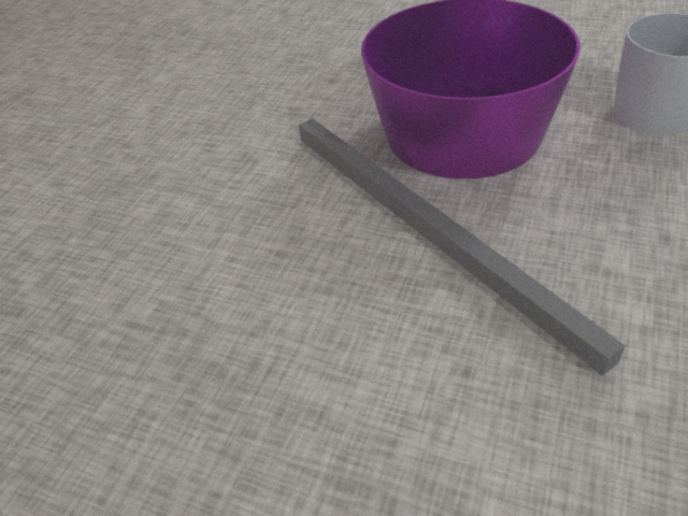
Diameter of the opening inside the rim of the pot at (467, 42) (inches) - 4.7 inches
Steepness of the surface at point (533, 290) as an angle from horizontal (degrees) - 0°
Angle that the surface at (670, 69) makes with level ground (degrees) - 89°
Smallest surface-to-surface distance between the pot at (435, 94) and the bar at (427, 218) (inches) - 0.8 inches
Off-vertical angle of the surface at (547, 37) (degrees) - 11°
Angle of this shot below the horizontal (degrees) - 44°
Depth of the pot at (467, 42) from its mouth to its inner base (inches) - 2.2 inches
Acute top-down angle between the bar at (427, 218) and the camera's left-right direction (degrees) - 54°
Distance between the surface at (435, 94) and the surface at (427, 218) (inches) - 5.5 inches
